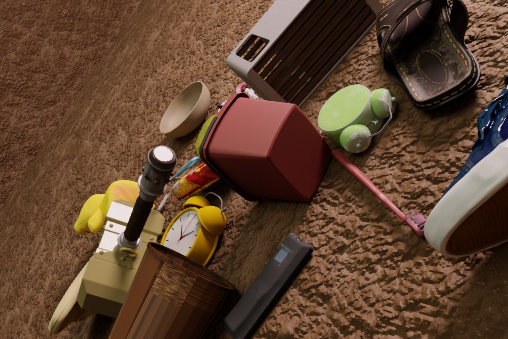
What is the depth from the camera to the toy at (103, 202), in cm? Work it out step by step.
Edge pixels: (75, 231), (136, 181)
Physical size parallel to the image plane ~ 16.9 cm
Size in the image = sqrt((136 - 75)**2 + (231 - 181)**2) = 79 px
Focal length ~ 430 px
Depth = focal length * physical size / size in the image = 430 * 16.9 / 79 = 92.0 cm
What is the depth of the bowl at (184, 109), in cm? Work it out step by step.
Edge pixels: (161, 133), (207, 87)
Physical size parallel to the image plane ~ 15.3 cm
Size in the image = sqrt((207 - 161)**2 + (133 - 87)**2) = 65 px
Depth = focal length * physical size / size in the image = 430 * 15.3 / 65 = 101.2 cm
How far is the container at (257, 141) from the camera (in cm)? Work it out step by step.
Edge pixels: (199, 150), (330, 150)
Physical size parallel to the image plane ~ 19.2 cm
Size in the image = 330 - 199 = 131 px
Depth = focal length * physical size / size in the image = 430 * 19.2 / 131 = 63.0 cm
